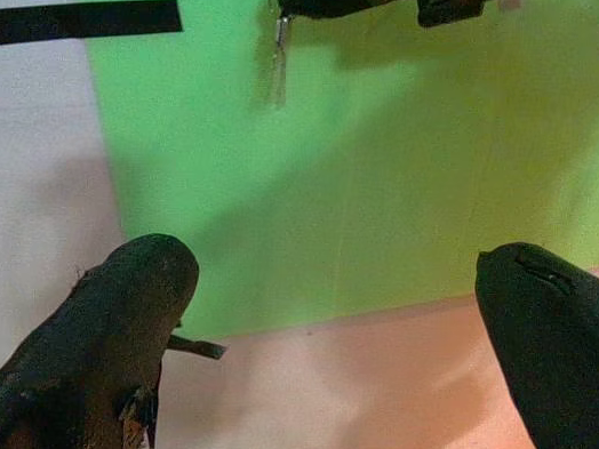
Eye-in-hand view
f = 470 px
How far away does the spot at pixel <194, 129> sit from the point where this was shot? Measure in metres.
0.298 metres from the camera.
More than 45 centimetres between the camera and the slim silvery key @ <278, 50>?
no
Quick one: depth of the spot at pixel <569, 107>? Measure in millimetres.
Somewhere near 382 millimetres.
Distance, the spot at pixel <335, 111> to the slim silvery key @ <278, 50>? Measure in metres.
Roughly 0.059 metres in a straight line.
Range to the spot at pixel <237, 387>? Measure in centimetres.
Its depth is about 45.5 centimetres.
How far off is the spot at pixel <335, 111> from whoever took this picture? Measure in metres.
Looks like 0.317 metres.
